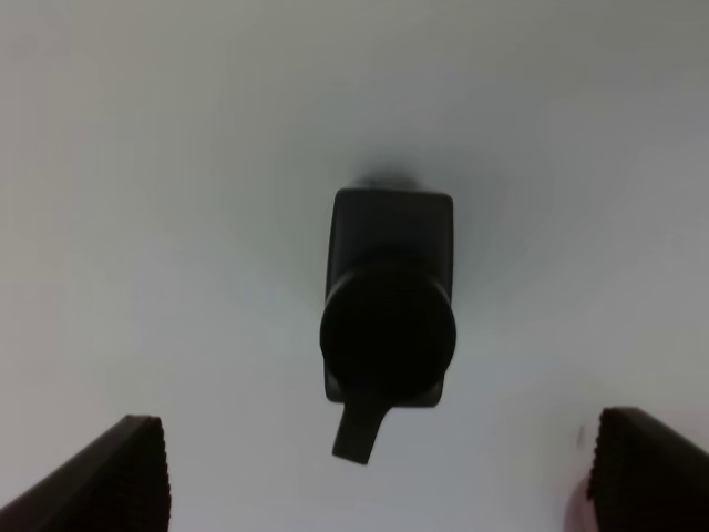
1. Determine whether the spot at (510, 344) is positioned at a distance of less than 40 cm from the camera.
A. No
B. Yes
B
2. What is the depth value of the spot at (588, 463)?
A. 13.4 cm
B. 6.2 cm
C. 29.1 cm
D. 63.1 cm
C
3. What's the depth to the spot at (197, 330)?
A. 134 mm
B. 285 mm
B
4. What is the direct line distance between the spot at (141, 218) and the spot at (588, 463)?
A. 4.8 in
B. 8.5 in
B
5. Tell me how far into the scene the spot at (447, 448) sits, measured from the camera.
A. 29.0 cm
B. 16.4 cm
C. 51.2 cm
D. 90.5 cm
A
